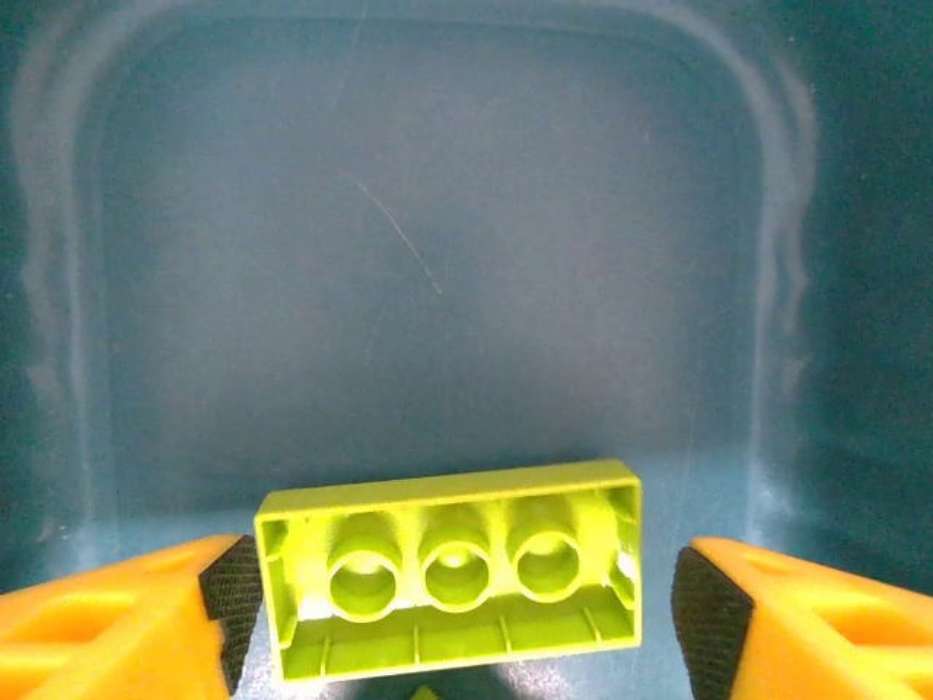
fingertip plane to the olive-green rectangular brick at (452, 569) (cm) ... 0.6
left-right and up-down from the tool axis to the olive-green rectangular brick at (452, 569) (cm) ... left 0.2, then down 0.7
